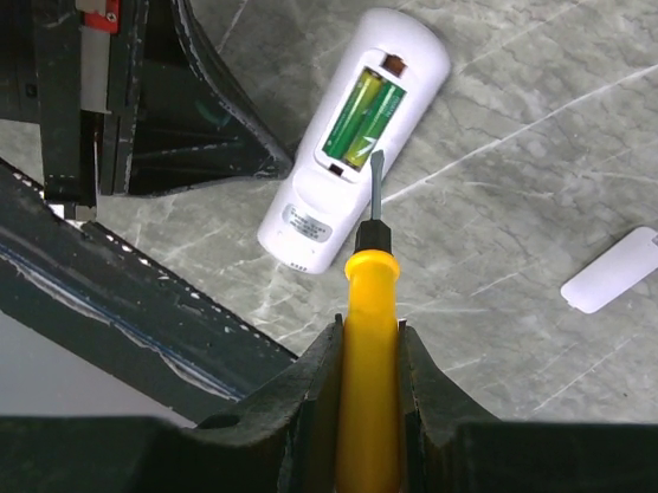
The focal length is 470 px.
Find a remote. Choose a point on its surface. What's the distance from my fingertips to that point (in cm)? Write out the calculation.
Where the fingertips would meet: at (370, 334), depth ~ 14.9 cm
Remote: at (310, 214), depth ~ 24.5 cm
Forward = object depth - fingertip depth = 24.5 - 14.9 = 9.6 cm
Right of the fingertips ~ -3.5 cm
Down from the fingertips ~ -5.1 cm
Distance = sqrt(forward**2 + right**2 + down**2) = sqrt(9.6**2 + (-3.5)**2 + (-5.1)**2) = 11.4 cm
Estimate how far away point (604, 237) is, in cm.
25.4
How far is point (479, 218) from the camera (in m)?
0.257
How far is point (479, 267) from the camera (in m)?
0.273
